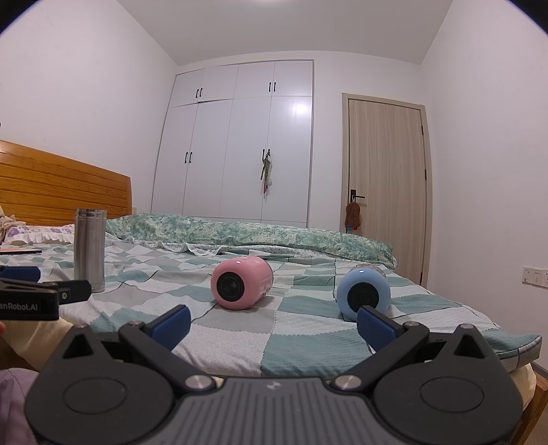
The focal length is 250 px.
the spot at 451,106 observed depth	1617mm
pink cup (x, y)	240,281
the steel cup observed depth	356mm
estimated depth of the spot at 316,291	542mm
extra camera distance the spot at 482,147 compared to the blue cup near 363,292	934mm
